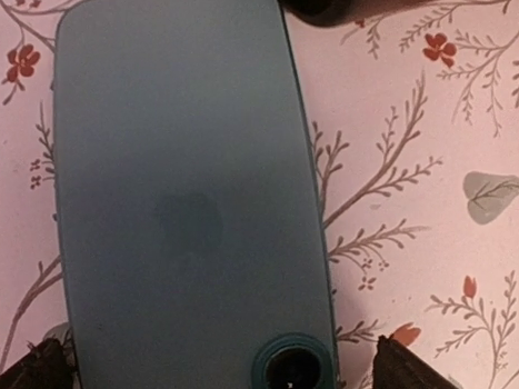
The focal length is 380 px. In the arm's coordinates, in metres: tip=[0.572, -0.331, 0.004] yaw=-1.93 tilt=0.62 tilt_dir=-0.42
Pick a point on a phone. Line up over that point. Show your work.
Phone: at (190, 225)
Where the gripper would land: (221, 364)
Gap right in the picture: about -0.008 m
Gap up in the picture: about 0.039 m
Picture right, in the arm's axes = (cos(yaw), sin(yaw)) = (cos(-1.93), sin(-1.93)) = (-0.352, -0.936)
Picture up, in the arm's axes = (-sin(yaw), cos(yaw)) = (0.936, -0.352)
Move = gap right * picture right + gap up * picture up = -0.008 * (-0.352, -0.936) + 0.039 * (0.936, -0.352) = (0.039, -0.006) m
Target = tip + move = (0.572, -0.331) + (0.039, -0.006) = (0.611, -0.337) m
Length of the move = sqrt(0.039^2 + (-0.006)^2) = 0.039 m
Already lined up (within 0.02 m)? 0.039 >= 0.02, so no
